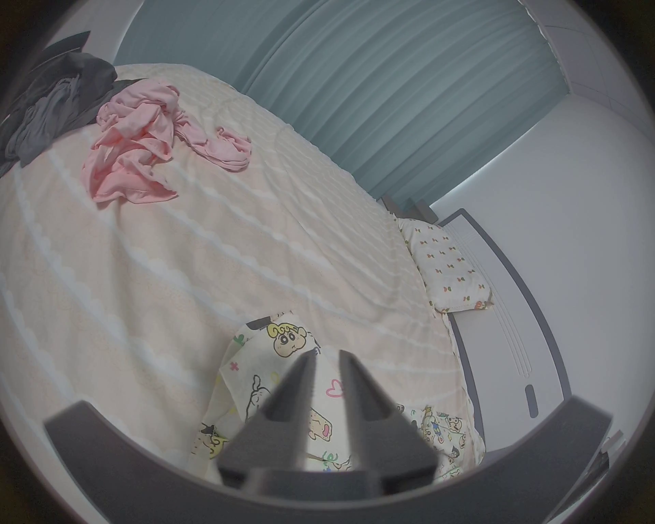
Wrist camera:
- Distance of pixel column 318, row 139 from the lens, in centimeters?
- Around 106.6 cm.
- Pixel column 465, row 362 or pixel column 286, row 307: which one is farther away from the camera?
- That would be pixel column 465, row 362.
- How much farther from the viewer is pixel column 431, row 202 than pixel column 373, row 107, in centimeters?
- About 49.5 cm.
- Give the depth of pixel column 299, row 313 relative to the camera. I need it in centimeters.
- It's roughly 23.4 cm from the lens.
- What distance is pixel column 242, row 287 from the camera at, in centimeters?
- Around 19.9 cm.
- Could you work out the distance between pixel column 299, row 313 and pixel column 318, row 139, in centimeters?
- Roughly 123.8 cm in a straight line.
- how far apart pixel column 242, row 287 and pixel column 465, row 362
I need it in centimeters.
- roughly 103.1 cm
